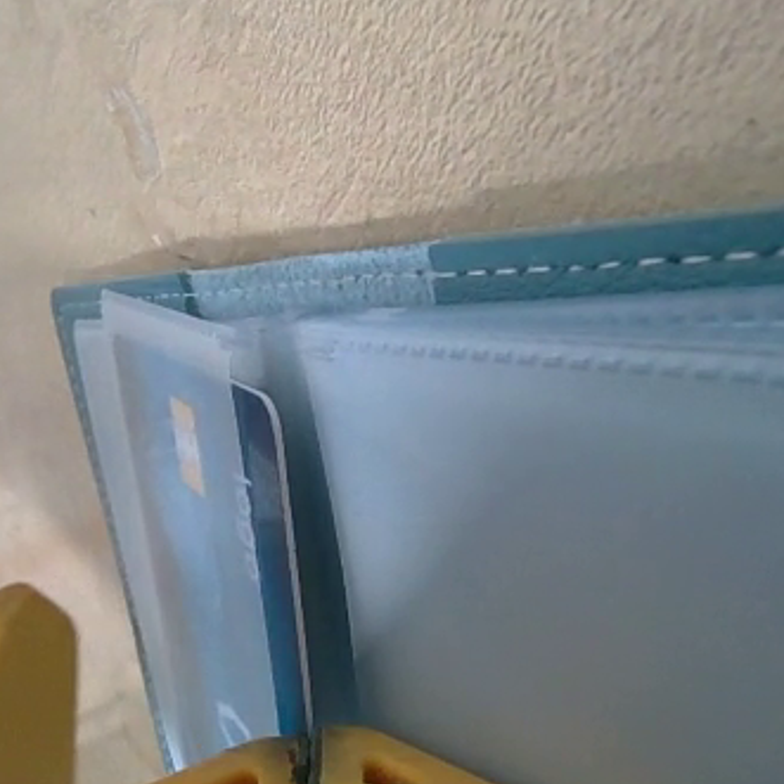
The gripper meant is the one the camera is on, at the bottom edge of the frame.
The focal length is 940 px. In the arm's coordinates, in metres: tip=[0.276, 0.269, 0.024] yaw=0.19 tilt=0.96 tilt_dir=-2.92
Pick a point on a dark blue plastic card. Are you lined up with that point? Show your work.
Dark blue plastic card: at (264, 564)
Where the gripper would land if it went straight down: (429, 714)
Error right in the picture ~ -0.013 m
Error up in the picture ~ 0.017 m
Picture right, in the arm's axes = (cos(yaw), sin(yaw)) = (cos(0.19), sin(0.19)) = (0.982, 0.189)
Picture up, in the arm's axes = (-sin(yaw), cos(yaw)) = (-0.189, 0.982)
Move = error right * picture right + error up * picture up = -0.013 * (0.982, 0.189) + 0.017 * (-0.189, 0.982) = (-0.016, 0.014) m
Target = tip + move = (0.276, 0.269) + (-0.016, 0.014) = (0.260, 0.283) m
Distance to move = sqrt((-0.016)**2 + 0.014**2) = 0.021 m
Lined up (within 0.02 m)? 0.021 >= 0.02, so no
